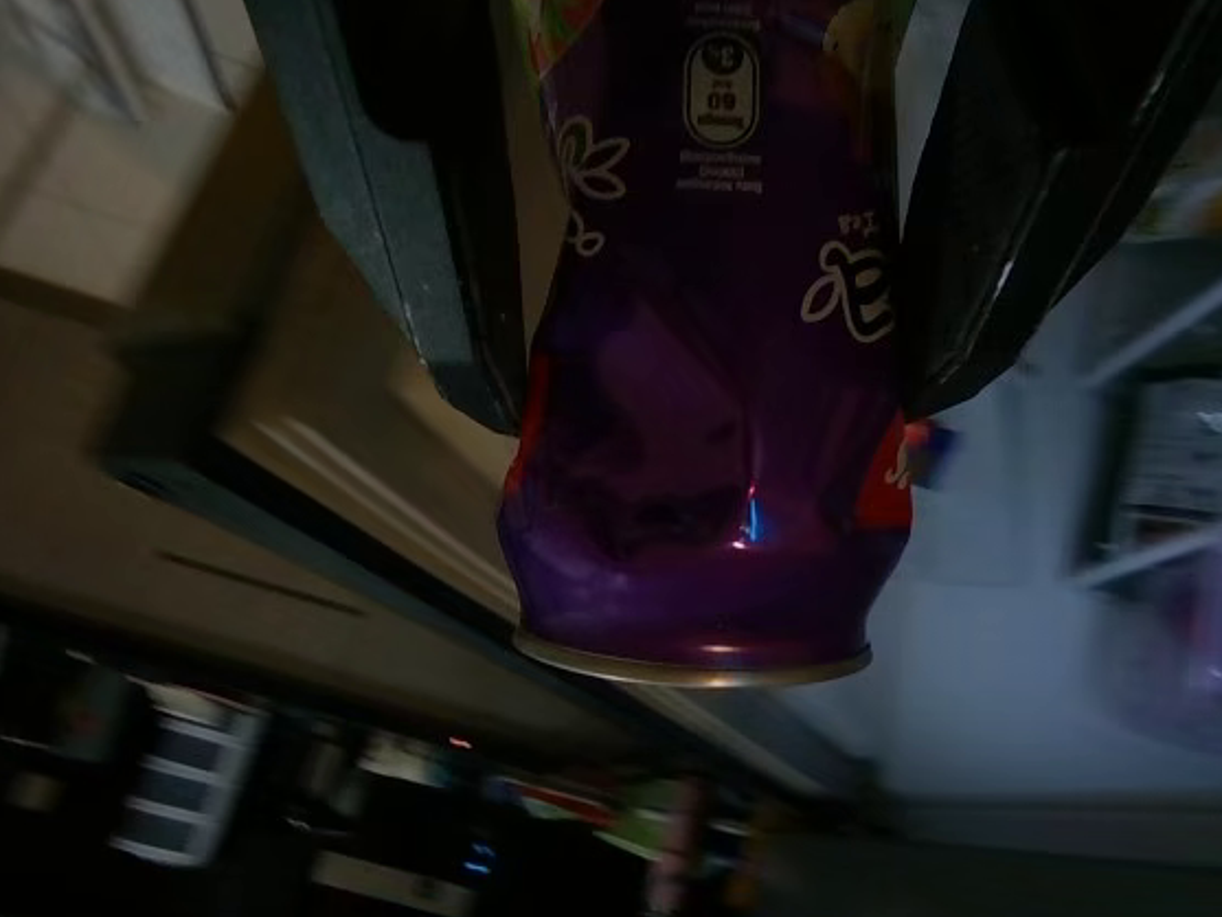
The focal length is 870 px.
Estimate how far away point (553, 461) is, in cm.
9.0
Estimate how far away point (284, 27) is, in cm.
6.2
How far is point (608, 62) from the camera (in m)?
0.088
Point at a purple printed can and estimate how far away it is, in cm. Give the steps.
Position in the image: (707, 501)
Opposite edges: (538, 333), (894, 333)
Apparent span = 894 − 538 = 356 px
Real span ≈ 3.7 cm
Depth = focal length × real span ÷ apparent span = 870 × 3.7 ÷ 356 = 9.0 cm
